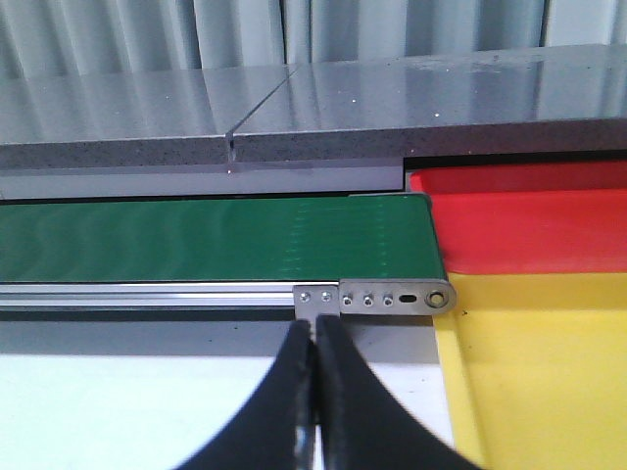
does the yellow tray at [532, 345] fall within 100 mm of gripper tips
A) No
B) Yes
A)
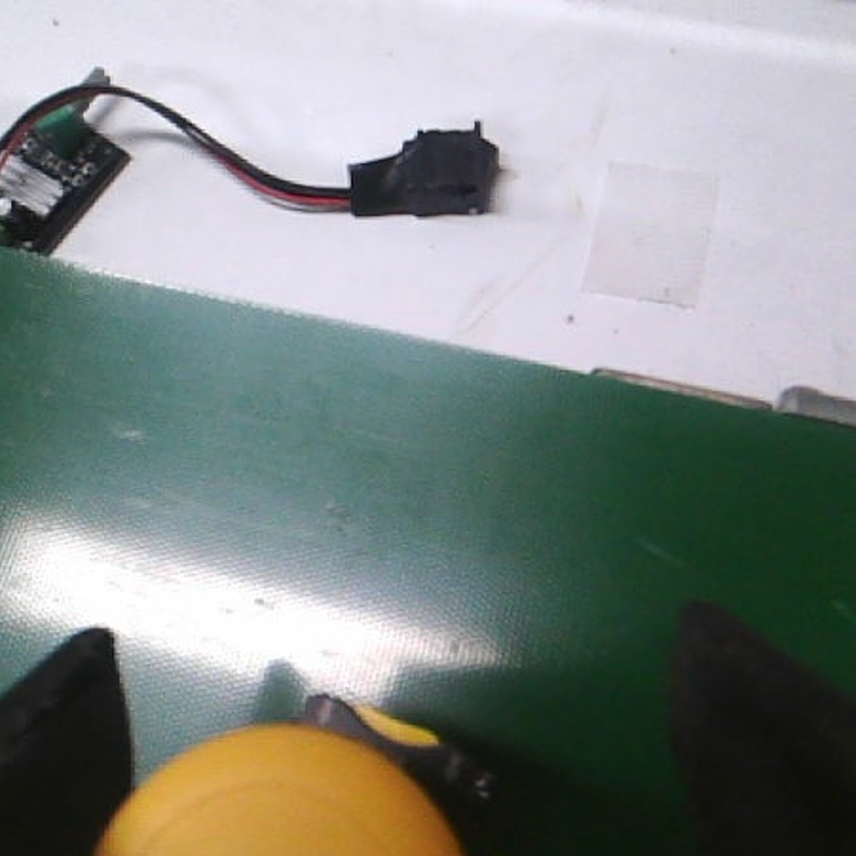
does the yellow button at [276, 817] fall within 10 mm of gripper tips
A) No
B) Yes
A)
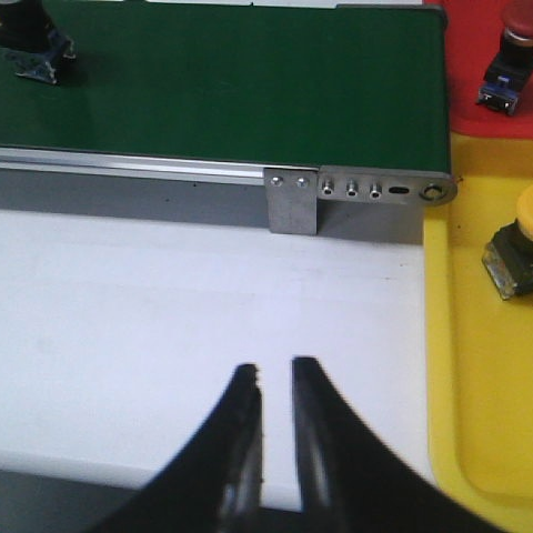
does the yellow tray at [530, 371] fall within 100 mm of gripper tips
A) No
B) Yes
A)
